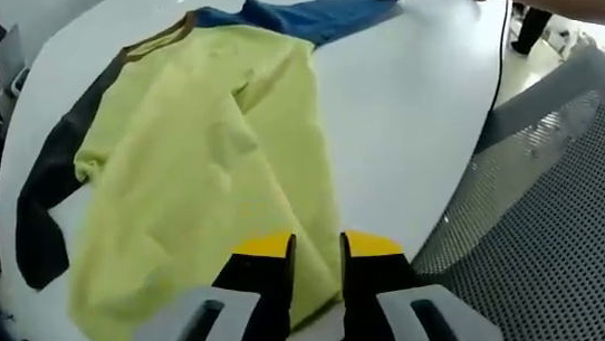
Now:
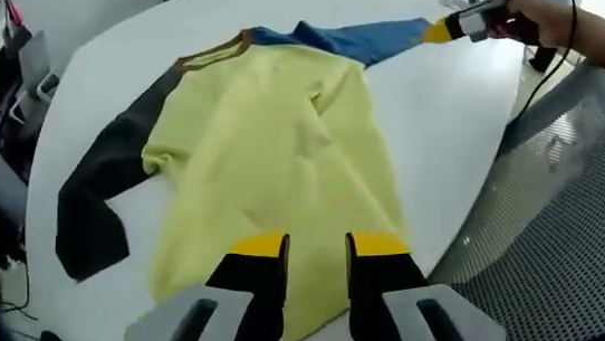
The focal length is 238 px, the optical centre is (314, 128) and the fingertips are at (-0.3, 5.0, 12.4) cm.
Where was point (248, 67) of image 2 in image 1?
[182, 55]
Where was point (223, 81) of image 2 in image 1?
[154, 72]
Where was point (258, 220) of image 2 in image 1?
[160, 237]
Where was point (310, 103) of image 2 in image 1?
[233, 96]
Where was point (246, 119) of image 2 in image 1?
[167, 117]
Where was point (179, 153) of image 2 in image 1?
[104, 159]
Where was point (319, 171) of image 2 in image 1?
[237, 174]
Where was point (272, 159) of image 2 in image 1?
[187, 164]
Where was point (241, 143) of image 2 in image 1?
[159, 146]
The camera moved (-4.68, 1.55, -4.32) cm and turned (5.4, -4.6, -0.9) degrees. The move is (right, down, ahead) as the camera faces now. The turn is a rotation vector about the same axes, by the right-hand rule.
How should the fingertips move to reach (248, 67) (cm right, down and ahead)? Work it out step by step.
In image 1: (182, 55)
Lens distortion: too large to triangulate
Depth ≈ 30.4 cm
Right of the camera ≈ -9.0 cm
Down from the camera ≈ -8.2 cm
From the fingertips = (right, down, depth) − fingertips = (-9.0, -8.2, 30.4) − (-0.3, 5.0, 12.4) = (-8.7, -13.2, 18.0) cm
If I closed now, would that point be between the fingertips? no
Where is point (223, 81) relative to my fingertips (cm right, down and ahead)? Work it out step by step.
In image 1: (154, 72)
Lens distortion: too large to triangulate
Depth ≈ 29.4 cm
Right of the camera ≈ -12.1 cm
Down from the camera ≈ -6.3 cm
From the fingertips = (right, down, depth) − fingertips = (-12.1, -6.3, 29.4) − (-0.3, 5.0, 12.4) = (-11.8, -11.3, 17.0) cm
If I closed now, would that point be between the fingertips? no
